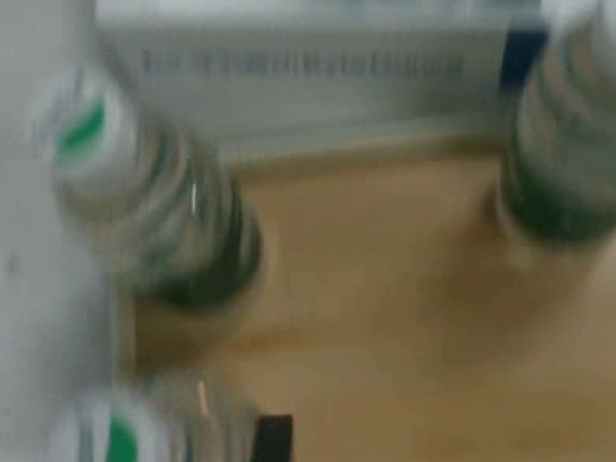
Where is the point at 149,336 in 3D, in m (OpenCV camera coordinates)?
(-0.076, 0.050, 0.459)

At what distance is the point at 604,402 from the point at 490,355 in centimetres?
5.4

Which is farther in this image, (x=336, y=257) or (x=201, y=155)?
(x=336, y=257)

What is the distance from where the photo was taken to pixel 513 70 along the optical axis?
438mm

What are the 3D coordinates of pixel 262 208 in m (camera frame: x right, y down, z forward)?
(-0.022, -0.011, 0.469)

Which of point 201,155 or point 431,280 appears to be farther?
point 431,280

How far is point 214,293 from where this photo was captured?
411mm

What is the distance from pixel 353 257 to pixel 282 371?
0.211 ft

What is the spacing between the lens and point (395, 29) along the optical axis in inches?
16.26

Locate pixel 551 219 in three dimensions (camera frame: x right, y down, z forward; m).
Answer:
(0.102, -0.005, 0.400)

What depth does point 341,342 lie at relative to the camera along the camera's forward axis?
448 mm

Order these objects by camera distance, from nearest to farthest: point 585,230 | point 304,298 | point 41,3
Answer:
point 585,230 < point 304,298 < point 41,3

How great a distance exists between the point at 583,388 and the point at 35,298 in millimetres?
265

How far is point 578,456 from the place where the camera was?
421 millimetres

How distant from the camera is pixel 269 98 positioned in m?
0.483

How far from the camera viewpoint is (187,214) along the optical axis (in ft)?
1.133

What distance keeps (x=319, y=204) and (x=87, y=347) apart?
0.131m

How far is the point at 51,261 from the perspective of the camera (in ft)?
1.570

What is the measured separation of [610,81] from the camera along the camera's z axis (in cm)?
30.8

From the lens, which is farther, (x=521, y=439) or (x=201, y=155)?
(x=521, y=439)

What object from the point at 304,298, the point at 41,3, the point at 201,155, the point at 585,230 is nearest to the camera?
the point at 201,155

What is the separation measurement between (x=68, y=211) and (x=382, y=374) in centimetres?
17.7

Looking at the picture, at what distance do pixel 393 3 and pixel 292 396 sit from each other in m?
0.196
